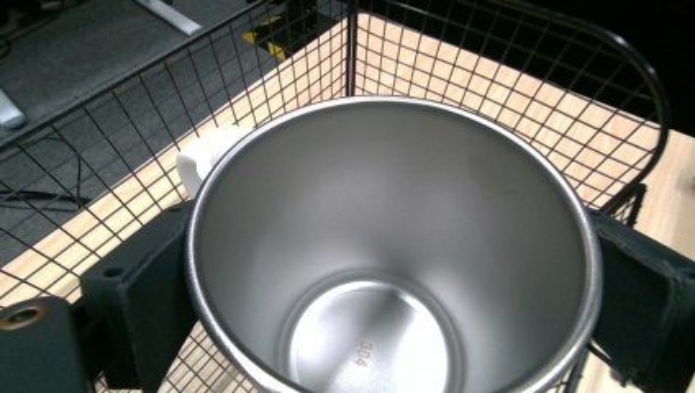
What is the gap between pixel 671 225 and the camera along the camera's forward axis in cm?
30.4

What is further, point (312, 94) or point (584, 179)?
point (312, 94)

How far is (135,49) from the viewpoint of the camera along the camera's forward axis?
5.059ft

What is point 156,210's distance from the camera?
30.4 centimetres

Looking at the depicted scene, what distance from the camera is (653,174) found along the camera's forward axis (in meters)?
0.337

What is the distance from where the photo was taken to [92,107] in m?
1.265

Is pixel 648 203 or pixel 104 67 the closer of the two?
pixel 648 203

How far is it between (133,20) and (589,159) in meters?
2.006

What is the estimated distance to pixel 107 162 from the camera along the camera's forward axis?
3.612ft

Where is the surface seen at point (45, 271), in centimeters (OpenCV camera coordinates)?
(-23.3, 5.7, 27.1)

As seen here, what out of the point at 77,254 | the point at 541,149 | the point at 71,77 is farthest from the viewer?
the point at 71,77

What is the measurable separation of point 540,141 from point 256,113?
29.5 centimetres

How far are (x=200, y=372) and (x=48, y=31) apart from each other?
2075 mm

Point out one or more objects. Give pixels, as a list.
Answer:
- shiny steel cup (394, 252)
- basket (492, 74)

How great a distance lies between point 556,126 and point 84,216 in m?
0.456

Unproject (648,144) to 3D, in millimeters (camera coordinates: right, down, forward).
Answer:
(307, -53, 360)

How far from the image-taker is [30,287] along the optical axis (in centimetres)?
26.3

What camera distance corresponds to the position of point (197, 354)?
23.5cm
